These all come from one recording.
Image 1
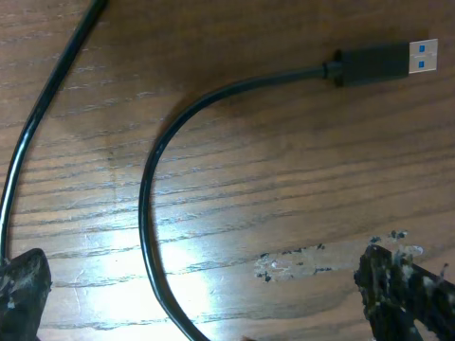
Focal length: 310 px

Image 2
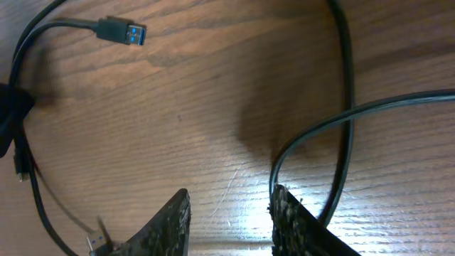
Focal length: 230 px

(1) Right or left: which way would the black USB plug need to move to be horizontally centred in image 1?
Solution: left
